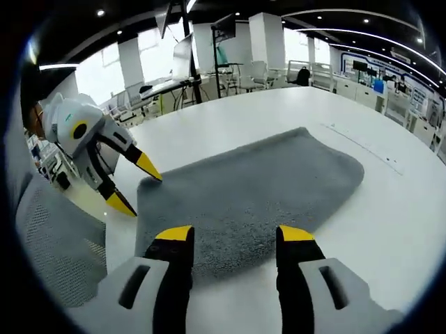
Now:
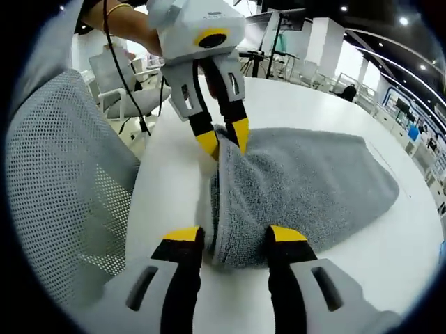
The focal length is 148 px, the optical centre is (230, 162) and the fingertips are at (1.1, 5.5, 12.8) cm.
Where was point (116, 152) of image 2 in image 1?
[85, 221]
